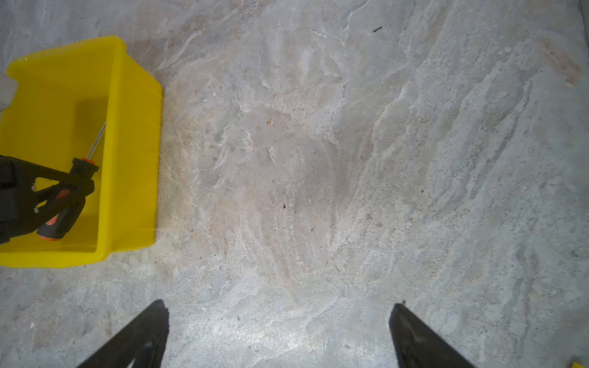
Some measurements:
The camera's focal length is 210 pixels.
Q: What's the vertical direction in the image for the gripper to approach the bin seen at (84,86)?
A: up
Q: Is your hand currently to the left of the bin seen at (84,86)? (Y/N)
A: N
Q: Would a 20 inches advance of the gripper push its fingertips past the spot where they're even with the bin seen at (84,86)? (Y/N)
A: Y
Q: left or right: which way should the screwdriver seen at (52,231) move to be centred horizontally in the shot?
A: right
